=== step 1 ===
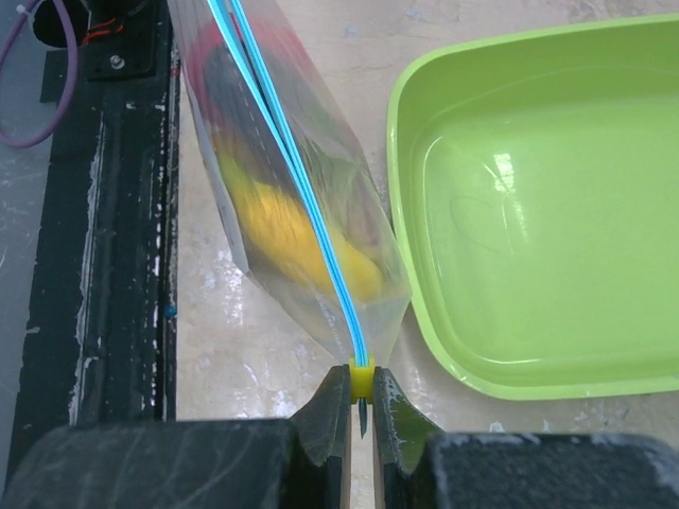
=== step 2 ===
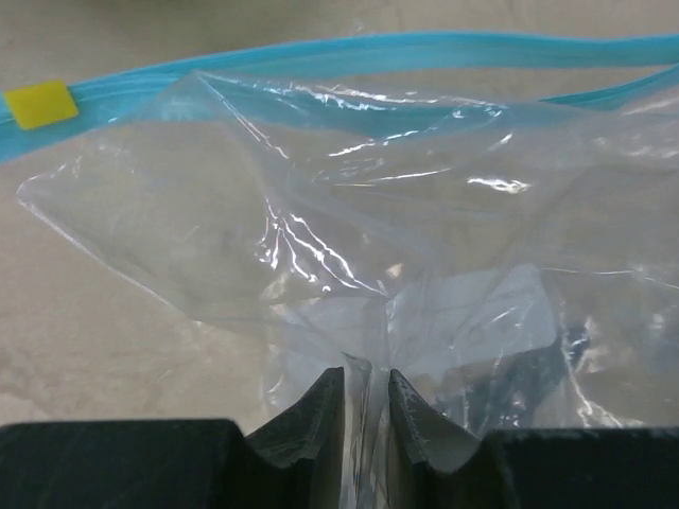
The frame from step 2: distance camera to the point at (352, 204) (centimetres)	23.1
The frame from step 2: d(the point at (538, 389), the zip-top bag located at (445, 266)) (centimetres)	8.2
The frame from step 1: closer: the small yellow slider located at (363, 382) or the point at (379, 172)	small yellow slider located at (363, 382)
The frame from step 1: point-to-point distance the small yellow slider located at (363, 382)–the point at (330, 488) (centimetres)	7.1
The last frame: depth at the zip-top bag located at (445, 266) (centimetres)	23.0
